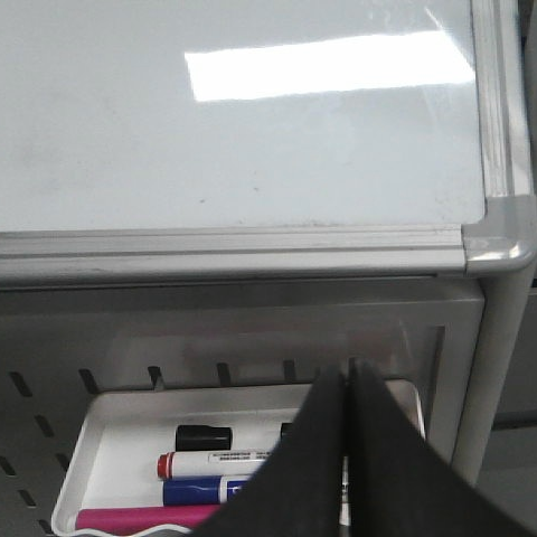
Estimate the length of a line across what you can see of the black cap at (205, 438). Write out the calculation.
Physical size ~ 3.2 cm
Endpoints: (176, 438), (231, 438)
Size in the image = 231 - 176 = 55 px
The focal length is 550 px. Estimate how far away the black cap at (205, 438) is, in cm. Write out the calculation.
Distance from the camera = focal length * physical size / size in the image = 550 * 3.2 / 55 = 32.0 cm
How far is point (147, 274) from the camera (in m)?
0.218
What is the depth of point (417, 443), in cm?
8.2
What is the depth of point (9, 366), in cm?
31.9
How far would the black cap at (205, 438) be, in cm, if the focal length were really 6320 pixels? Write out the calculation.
Distance from the camera = focal length * physical size / size in the image = 6320 * 3.2 / 55 = 367.7 cm
